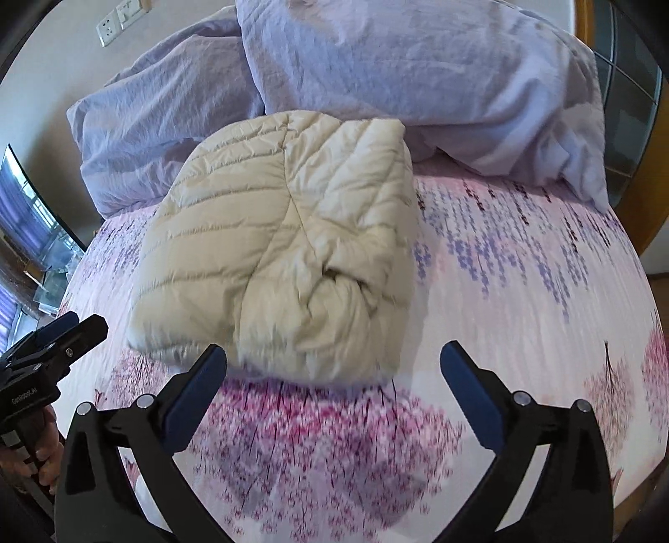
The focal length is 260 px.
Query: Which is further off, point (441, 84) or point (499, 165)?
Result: Depth comparison of point (441, 84) and point (499, 165): the farther is point (499, 165).
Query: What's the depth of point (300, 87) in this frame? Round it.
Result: The camera depth at point (300, 87) is 28 cm.
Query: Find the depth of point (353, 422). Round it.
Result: The distance between the lens and point (353, 422) is 19 cm.
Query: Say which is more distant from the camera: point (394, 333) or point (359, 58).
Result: Given point (394, 333) and point (359, 58), the farther one from the lens is point (359, 58).
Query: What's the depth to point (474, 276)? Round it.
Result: Point (474, 276) sits 24 cm from the camera.
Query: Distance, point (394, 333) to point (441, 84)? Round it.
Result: A straight line from point (394, 333) to point (441, 84) would be 29 cm long.
